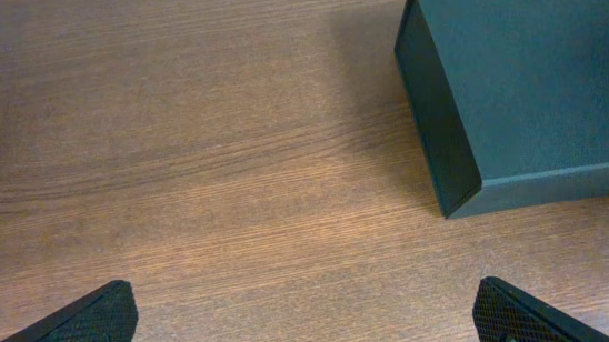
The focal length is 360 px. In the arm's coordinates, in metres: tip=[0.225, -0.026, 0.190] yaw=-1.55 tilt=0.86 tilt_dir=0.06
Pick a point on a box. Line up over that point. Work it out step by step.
Box: at (530, 46)
Going straight down, the gripper lands at: (316, 314)
Error right in the picture ≈ 0.162 m
Error up in the picture ≈ 0.186 m
Picture right, in the arm's axes = (cos(yaw), sin(yaw)) = (cos(-1.55), sin(-1.55)) = (0.021, -1.000)
Picture up, in the arm's axes = (-sin(yaw), cos(yaw)) = (1.000, 0.021)
Move = error right * picture right + error up * picture up = 0.162 * (0.021, -1.000) + 0.186 * (1.000, 0.021) = (0.189, -0.158) m
Target = tip + move = (0.225, -0.026) + (0.189, -0.158) = (0.414, -0.184) m
Distance to move = sqrt(0.189^2 + (-0.158)^2) = 0.246 m
Lined up before moving (within 0.02 m)? 0.246 >= 0.02, so no
